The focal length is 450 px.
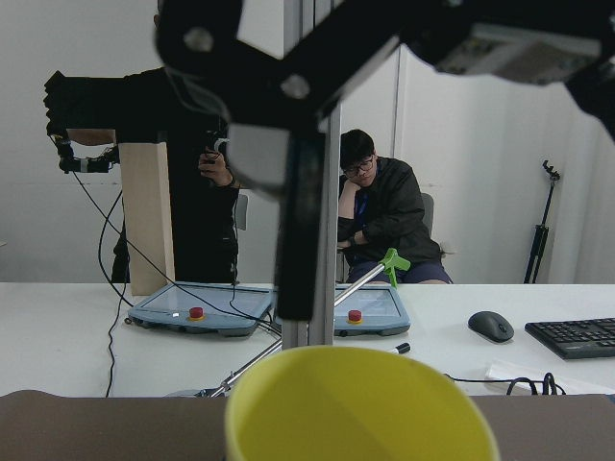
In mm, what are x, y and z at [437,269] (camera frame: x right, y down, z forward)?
(569, 159, 1964)

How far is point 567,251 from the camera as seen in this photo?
7.285 ft

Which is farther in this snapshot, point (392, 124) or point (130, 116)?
point (392, 124)

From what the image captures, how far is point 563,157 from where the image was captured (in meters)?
2.458

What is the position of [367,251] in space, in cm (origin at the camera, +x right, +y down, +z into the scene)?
(27.4, 8.3, 206.1)

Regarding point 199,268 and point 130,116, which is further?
point 199,268

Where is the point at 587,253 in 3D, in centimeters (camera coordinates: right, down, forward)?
(138.7, 9.9, 221.2)

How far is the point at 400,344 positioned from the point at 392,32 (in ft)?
2.631

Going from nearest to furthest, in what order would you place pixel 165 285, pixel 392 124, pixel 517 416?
pixel 517 416 → pixel 165 285 → pixel 392 124

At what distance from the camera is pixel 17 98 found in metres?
2.290

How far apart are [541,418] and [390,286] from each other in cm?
62.4

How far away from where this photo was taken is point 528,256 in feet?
8.506

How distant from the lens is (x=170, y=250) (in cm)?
121.2

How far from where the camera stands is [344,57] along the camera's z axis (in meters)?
0.218

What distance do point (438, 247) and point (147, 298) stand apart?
142.5 centimetres

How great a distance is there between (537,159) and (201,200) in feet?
6.345

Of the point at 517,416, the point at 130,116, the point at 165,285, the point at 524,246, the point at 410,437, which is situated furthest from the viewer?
the point at 524,246

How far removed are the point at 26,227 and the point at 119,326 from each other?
182.7cm

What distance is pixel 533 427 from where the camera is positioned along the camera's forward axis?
1.737ft

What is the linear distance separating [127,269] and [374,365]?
1.377 metres

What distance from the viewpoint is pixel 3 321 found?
3.313 feet

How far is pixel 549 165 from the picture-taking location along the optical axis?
8.043ft

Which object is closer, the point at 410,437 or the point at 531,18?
the point at 410,437
